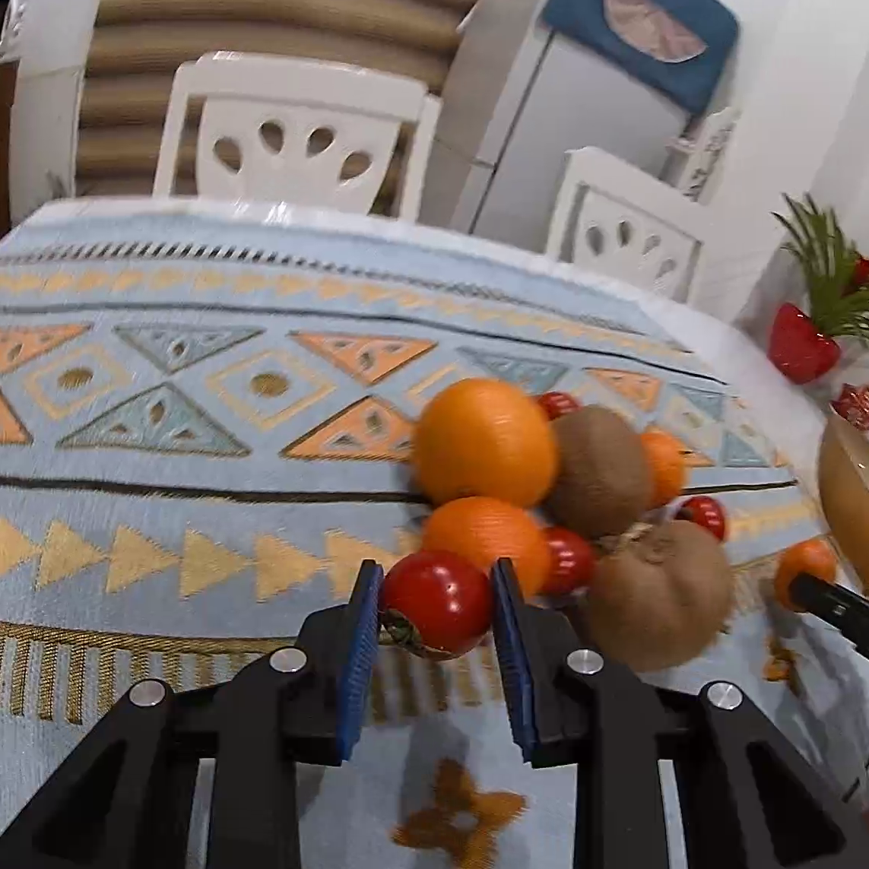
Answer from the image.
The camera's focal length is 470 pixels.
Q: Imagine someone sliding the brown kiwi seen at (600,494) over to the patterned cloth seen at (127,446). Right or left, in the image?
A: left
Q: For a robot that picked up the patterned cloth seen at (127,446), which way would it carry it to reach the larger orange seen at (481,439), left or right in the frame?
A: right
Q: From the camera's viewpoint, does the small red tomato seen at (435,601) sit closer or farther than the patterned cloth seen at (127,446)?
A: closer
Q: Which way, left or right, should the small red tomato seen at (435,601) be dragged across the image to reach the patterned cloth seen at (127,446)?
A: left
